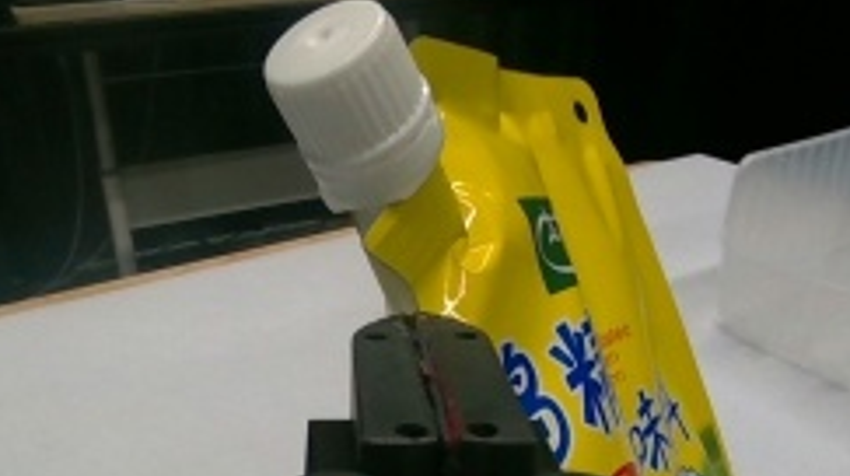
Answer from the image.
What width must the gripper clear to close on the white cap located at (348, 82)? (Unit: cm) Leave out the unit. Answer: 2.0
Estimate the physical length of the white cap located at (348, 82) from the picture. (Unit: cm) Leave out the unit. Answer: 3.2
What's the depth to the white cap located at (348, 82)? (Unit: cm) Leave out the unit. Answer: 10.3
